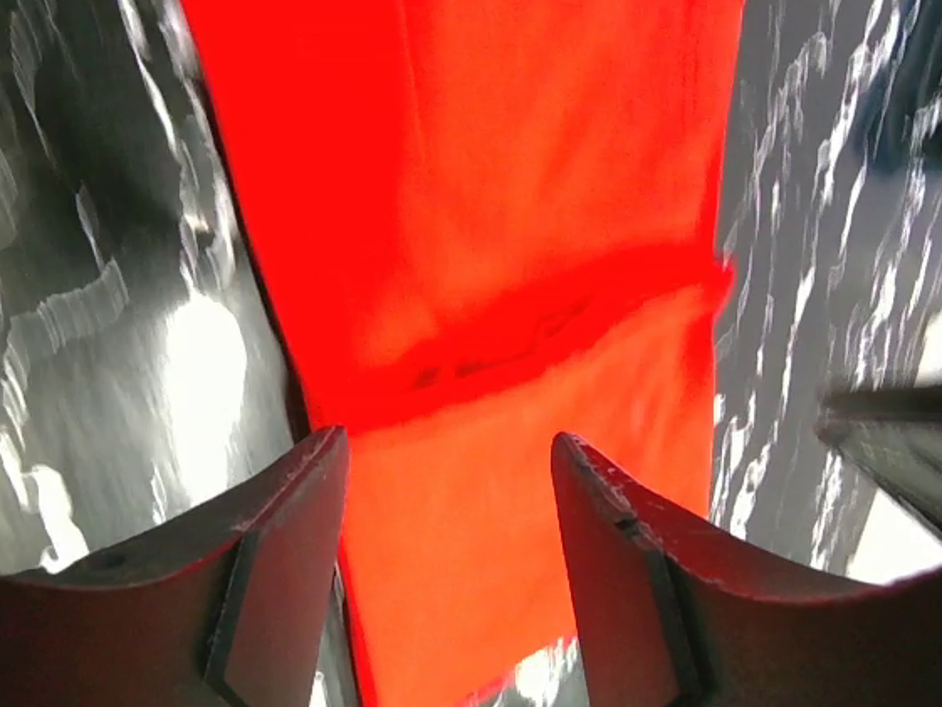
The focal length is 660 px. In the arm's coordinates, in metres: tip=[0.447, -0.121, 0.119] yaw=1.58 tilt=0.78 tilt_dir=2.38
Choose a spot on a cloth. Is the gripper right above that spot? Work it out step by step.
Cloth: at (472, 288)
Going straight down, the gripper lands at: (289, 337)
Offset right in the picture ≈ 0.074 m
Offset up in the picture ≈ 0.009 m
Picture right, in the arm's axes = (cos(yaw), sin(yaw)) = (cos(1.58), sin(1.58)) = (-0.009, 1.000)
Picture up, in the arm's axes = (-sin(yaw), cos(yaw)) = (-1.000, -0.009)
Move = offset right × picture right + offset up × picture up = 0.074 × (-0.009, 1.000) + 0.009 × (-1.000, -0.009) = (-0.010, 0.074) m
Goal = tip + move = (0.447, -0.121) + (-0.010, 0.074) = (0.437, -0.047) m
Distance to move = √((-0.010)² + 0.074²) = 0.075 m
Lined up (within 0.02 m)? 0.075 ≥ 0.02, so no
